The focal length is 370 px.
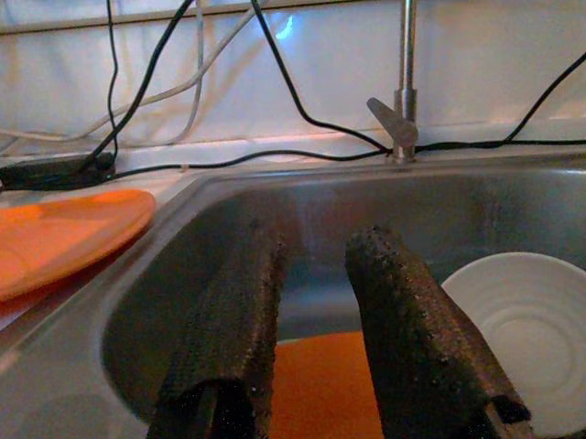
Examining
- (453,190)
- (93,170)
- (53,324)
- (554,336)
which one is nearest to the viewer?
(53,324)

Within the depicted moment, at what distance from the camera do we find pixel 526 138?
505 millimetres

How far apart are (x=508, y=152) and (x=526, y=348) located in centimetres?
26.7

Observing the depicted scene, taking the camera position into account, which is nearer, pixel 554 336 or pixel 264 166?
pixel 554 336

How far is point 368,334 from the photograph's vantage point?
3.36 inches

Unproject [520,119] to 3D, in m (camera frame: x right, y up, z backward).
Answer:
(0.317, 0.134, -0.509)

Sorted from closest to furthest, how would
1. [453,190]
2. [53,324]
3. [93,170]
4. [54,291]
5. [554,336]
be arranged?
1. [53,324]
2. [54,291]
3. [554,336]
4. [453,190]
5. [93,170]

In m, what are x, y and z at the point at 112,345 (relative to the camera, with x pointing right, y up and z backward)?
(-0.091, -0.066, -0.185)

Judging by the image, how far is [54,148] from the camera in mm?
543

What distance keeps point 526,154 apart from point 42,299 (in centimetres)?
53.1

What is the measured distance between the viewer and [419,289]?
0.070 metres

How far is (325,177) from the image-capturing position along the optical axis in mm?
451

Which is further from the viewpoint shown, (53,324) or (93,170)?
(93,170)

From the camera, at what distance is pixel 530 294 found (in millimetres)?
346

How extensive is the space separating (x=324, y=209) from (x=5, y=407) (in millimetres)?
358

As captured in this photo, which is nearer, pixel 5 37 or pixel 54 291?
pixel 54 291

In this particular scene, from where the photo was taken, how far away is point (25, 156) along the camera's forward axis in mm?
549

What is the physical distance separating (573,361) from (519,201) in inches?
7.49

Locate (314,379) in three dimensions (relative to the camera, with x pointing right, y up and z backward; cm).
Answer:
(1.7, -13.2, -29.6)

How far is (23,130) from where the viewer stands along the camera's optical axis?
55.0 cm

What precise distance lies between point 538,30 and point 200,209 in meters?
0.480

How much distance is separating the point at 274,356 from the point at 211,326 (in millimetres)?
14

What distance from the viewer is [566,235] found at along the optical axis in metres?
0.419
